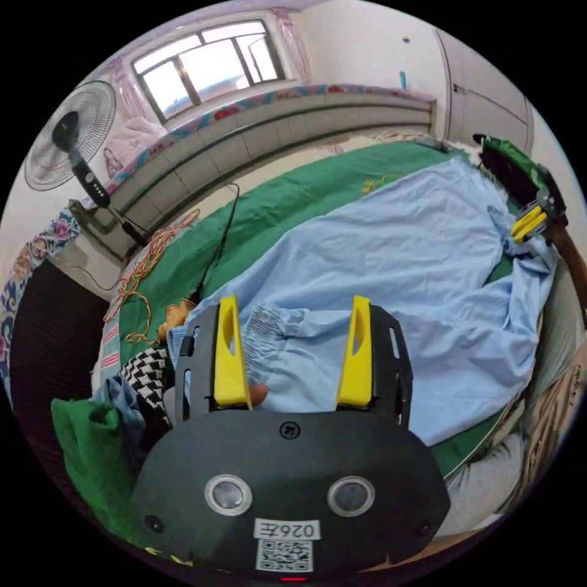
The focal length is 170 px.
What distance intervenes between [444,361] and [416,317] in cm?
7.8

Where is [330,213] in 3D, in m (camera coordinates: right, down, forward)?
(0.081, -0.196, 0.362)

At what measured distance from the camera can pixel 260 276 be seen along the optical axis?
1.110 feet

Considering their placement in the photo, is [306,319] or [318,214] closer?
[306,319]

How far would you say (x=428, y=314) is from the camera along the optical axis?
0.205 metres

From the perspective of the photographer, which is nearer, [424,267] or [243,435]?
[243,435]

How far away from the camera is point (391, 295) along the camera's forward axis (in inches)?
9.72

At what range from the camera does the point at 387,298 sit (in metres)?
0.247

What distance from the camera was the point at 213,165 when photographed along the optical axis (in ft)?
3.029

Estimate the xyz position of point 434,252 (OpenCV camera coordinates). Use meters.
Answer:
(0.274, -0.091, 0.266)

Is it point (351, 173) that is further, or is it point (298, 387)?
point (351, 173)

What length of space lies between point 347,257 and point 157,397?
1.348 feet

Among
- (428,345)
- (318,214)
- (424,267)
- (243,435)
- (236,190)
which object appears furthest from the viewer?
(236,190)

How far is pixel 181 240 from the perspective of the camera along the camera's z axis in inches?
19.73

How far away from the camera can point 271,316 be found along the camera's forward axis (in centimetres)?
24.1

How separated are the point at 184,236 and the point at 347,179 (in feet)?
1.915

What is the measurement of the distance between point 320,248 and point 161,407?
1.307ft

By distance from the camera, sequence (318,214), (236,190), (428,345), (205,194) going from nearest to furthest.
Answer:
(428,345) < (318,214) < (236,190) < (205,194)

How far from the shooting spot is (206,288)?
15.54 inches

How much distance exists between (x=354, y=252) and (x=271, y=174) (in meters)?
0.567

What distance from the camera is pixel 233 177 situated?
1024 millimetres

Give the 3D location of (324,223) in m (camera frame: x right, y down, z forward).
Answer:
(0.063, -0.160, 0.345)

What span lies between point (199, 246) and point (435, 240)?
60.9 centimetres
